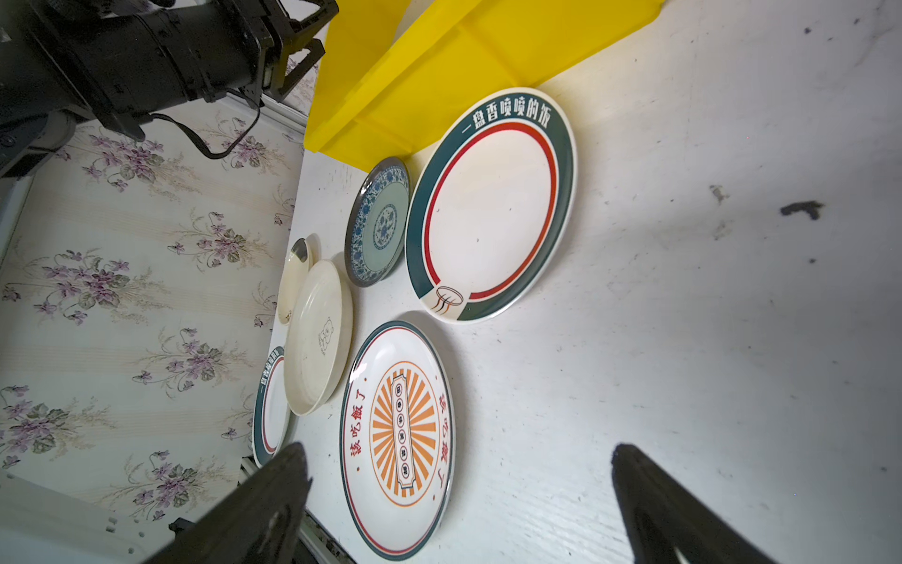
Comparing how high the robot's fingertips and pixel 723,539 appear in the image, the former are higher.
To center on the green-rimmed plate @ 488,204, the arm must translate right.
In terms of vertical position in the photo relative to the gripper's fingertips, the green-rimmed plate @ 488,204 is further up.
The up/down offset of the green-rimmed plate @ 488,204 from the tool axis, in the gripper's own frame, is 21 millimeters up.
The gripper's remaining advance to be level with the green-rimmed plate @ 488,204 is 200 millimeters.
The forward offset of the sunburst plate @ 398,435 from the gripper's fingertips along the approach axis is 140 millimeters.
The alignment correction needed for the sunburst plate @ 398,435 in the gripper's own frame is 52 millimeters left and 165 millimeters down.
